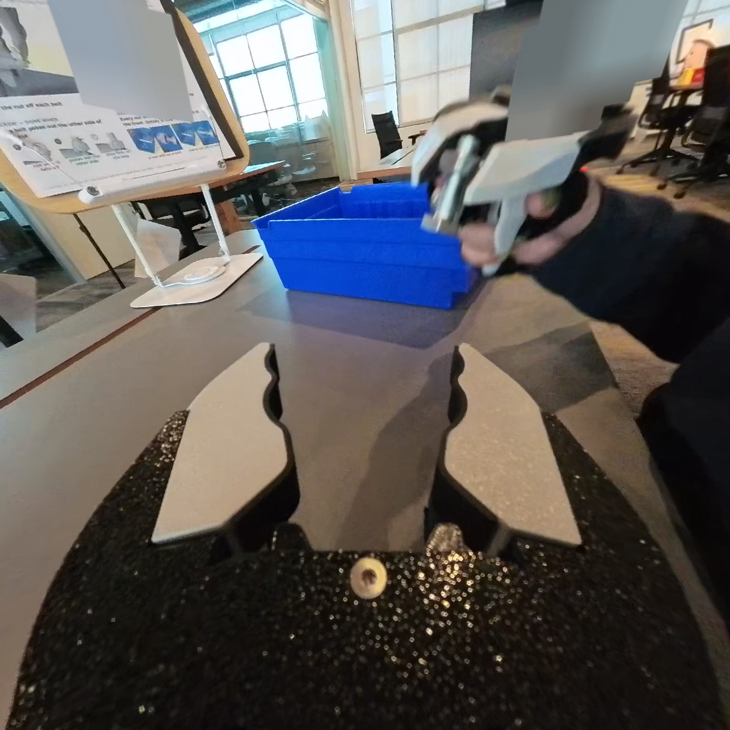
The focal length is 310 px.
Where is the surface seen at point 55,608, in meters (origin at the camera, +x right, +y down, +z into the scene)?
(-0.050, 0.039, 0.049)

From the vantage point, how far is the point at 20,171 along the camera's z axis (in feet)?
1.24

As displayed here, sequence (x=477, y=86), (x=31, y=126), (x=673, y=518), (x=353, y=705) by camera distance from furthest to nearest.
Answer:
(x=477, y=86), (x=31, y=126), (x=673, y=518), (x=353, y=705)

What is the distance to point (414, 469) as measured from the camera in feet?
0.66

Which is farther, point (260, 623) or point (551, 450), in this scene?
point (551, 450)

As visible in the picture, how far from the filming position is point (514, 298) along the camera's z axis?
0.36 meters

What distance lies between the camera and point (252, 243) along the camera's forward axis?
0.75 meters

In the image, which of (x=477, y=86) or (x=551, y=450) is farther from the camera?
(x=477, y=86)

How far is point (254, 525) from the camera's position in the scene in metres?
0.07

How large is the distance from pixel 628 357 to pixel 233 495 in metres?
0.34

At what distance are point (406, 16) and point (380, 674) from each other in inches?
295.23

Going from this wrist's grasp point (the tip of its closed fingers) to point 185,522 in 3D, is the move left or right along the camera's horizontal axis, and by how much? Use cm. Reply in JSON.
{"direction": "left", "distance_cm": 3.6}

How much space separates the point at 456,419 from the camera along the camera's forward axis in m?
0.10

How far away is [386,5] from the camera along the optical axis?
4.97 metres

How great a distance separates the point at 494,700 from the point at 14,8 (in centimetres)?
71.4

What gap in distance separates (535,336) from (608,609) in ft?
0.93

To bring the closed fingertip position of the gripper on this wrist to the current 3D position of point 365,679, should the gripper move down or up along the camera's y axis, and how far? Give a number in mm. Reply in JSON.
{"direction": "down", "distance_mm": 50}

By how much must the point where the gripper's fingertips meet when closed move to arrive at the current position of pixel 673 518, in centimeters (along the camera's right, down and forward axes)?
(15.9, 8.9, 1.4)

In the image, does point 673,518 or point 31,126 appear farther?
point 31,126

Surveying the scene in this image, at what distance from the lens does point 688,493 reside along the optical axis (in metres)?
0.16

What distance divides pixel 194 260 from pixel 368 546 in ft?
2.44

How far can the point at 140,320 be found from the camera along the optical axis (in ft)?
1.55

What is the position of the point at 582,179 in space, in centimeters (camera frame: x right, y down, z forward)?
(11.3, -9.6, 15.9)

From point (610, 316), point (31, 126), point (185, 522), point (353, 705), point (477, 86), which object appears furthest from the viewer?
point (477, 86)

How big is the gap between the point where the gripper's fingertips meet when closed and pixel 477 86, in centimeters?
589.7

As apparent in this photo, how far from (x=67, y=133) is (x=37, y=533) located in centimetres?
49.2

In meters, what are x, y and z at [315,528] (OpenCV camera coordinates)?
(-0.029, 0.097, 0.181)
